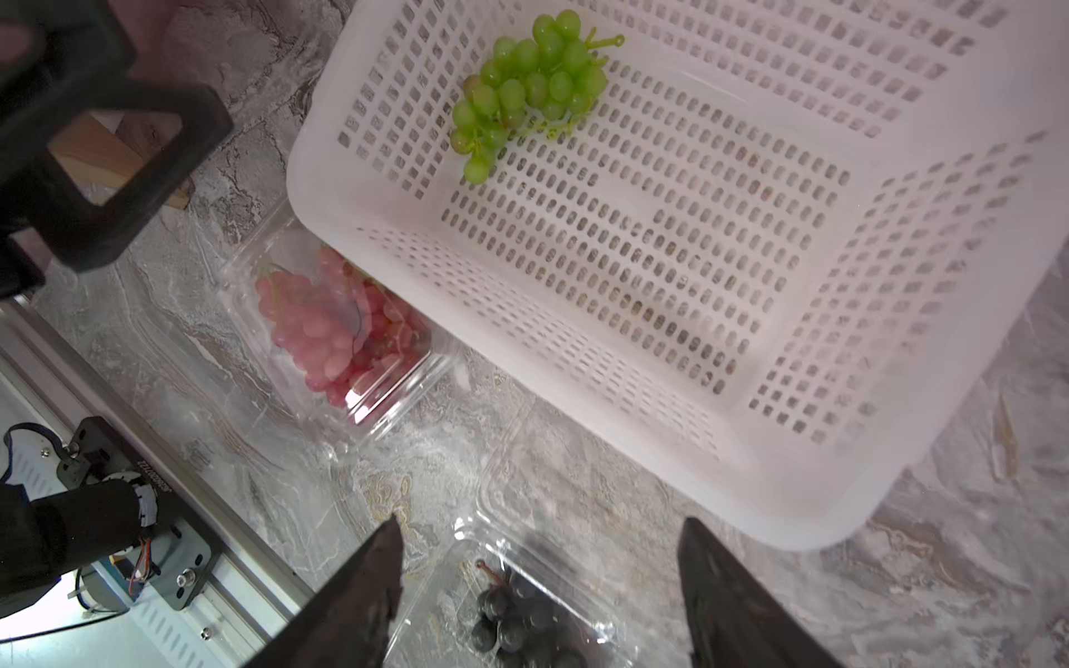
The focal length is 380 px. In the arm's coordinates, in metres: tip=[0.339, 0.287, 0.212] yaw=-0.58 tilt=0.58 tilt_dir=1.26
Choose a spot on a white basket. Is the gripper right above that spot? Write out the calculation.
White basket: pixel (751, 270)
Going straight down, the gripper lands at: (580, 422)
Offset right in the image ≈ 0.124 m
Offset up in the image ≈ 0.106 m
Image right, in the arm's axes = (cos(yaw), sin(yaw)) = (cos(-0.58), sin(-0.58)) = (0.836, -0.548)
Image up, in the arm's axes = (-sin(yaw), cos(yaw)) = (0.548, 0.836)
Move = offset right × image right + offset up × image up = 0.124 × (0.836, -0.548) + 0.106 × (0.548, 0.836) = (0.162, 0.021) m
Target = tip + move = (0.339, 0.287) + (0.162, 0.021) = (0.501, 0.308) m
Length of the move = √(0.162² + 0.021²) = 0.163 m
Lined up (within 0.02 m)? 0.163 ≥ 0.02, so no
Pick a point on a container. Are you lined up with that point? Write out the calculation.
Container: pixel (351, 353)
Going straight down, the gripper lands at: (580, 422)
Offset right in the image ≈ -0.164 m
Offset up in the image ≈ 0.047 m
Image right, in the arm's axes = (cos(yaw), sin(yaw)) = (cos(-0.58), sin(-0.58)) = (0.836, -0.548)
Image up, in the arm's axes = (-sin(yaw), cos(yaw)) = (0.548, 0.836)
Move = offset right × image right + offset up × image up = -0.164 × (0.836, -0.548) + 0.047 × (0.548, 0.836) = (-0.111, 0.129) m
Target = tip + move = (0.339, 0.287) + (-0.111, 0.129) = (0.228, 0.416) m
Length of the move = √((-0.111)² + 0.129²) = 0.170 m
Lined up (within 0.02 m)? 0.170 ≥ 0.02, so no
